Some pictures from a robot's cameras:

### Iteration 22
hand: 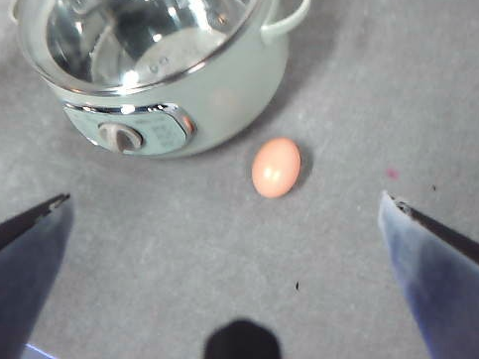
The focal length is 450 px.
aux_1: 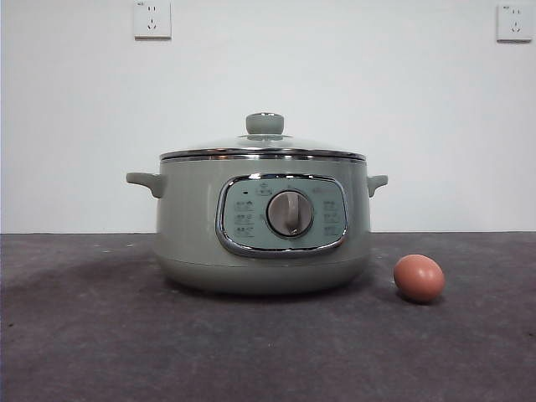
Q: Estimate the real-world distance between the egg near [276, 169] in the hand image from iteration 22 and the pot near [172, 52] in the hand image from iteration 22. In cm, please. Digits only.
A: 19.9

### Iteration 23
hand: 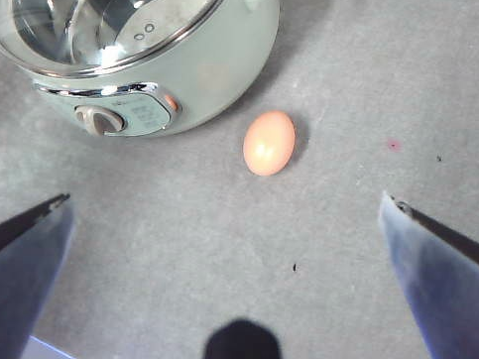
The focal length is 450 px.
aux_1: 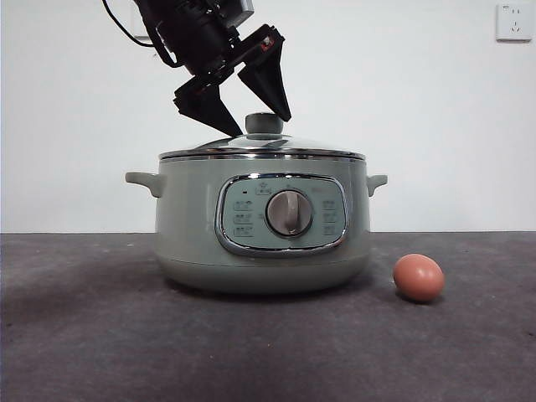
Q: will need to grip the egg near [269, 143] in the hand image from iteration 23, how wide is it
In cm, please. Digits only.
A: 4.5
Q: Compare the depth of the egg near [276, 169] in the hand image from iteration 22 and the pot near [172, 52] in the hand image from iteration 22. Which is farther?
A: pot
